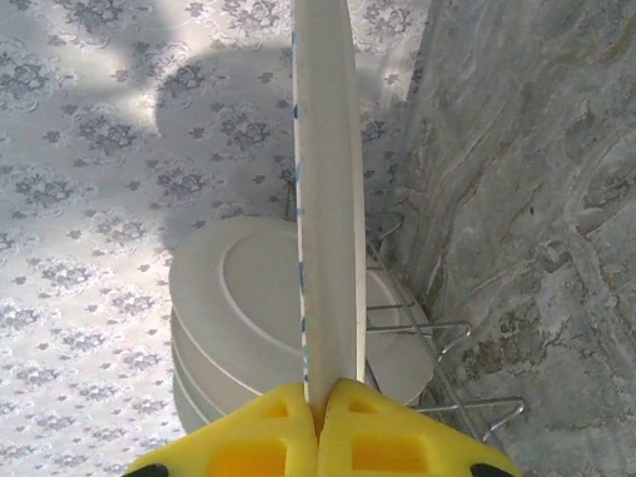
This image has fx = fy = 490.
**Out of point (596, 261) and point (446, 144), which is closer in?**
point (596, 261)

**Judge whether point (322, 392) lies more than 6.2 cm away from the camera. Yes or no?**
yes

**Find the depth of point (65, 333). (Unit: cm)**
59.9 cm

**Who's closer to the camera, point (185, 132) or point (333, 441)?**
point (333, 441)

**What distance is point (29, 113) from the camera at (cm)?**
41.7 cm

